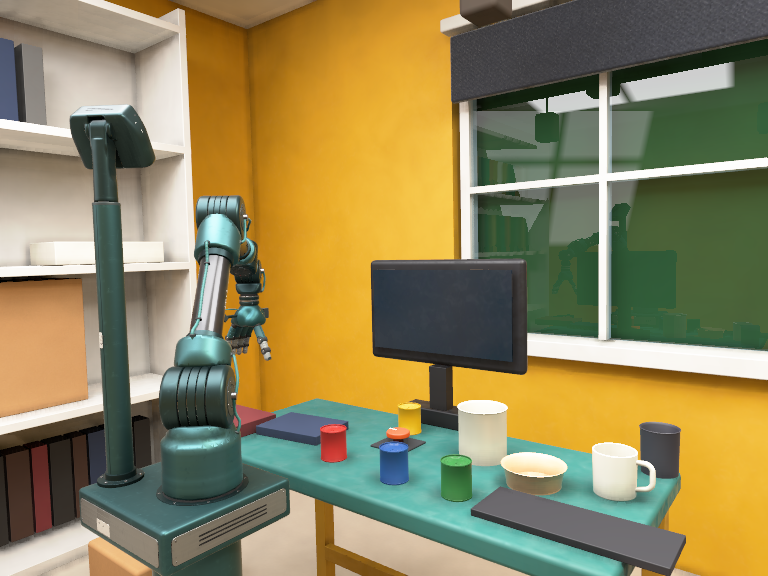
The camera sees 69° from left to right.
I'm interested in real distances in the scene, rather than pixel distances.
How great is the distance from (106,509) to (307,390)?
238.8cm

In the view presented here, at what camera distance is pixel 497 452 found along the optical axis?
136.7cm

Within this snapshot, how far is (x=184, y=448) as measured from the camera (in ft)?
3.430

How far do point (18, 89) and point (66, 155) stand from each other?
1.160 ft

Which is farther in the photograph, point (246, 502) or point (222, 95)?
point (222, 95)

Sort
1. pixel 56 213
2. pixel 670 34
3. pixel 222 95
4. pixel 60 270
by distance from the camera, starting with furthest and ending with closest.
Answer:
pixel 222 95 → pixel 56 213 → pixel 60 270 → pixel 670 34

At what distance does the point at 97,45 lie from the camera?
9.133ft

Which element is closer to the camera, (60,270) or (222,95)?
(60,270)

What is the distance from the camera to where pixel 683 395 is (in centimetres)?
214.4

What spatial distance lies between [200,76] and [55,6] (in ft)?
3.245

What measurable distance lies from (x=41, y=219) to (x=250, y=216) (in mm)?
1258

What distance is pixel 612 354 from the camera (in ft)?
7.282

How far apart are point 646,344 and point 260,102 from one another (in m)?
2.635

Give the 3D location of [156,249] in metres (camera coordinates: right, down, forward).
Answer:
(-1.113, -0.188, 2.740)

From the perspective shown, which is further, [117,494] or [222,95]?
[222,95]

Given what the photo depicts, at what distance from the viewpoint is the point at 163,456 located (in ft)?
3.503

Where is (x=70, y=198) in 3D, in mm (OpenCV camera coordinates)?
(-1512, -432, 2700)

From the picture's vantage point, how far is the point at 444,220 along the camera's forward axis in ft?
9.027

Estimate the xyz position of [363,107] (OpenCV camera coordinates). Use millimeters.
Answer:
(-111, -974, 3020)

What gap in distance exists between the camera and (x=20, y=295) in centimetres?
227.1

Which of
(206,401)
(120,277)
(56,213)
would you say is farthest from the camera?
(56,213)

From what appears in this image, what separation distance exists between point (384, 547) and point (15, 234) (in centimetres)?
214.7

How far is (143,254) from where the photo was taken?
2.688 metres
